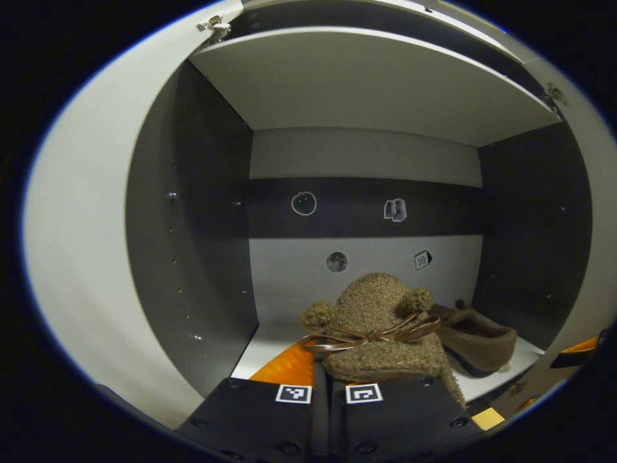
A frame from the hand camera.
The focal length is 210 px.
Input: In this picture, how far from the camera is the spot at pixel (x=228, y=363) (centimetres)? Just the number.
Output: 21.0
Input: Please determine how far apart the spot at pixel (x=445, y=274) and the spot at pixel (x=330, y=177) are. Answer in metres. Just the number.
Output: 0.310
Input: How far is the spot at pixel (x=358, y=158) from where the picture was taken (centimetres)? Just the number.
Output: 33.2
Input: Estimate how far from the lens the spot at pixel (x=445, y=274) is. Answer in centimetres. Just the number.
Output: 33.4
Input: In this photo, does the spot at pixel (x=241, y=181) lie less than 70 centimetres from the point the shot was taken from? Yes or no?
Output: Yes
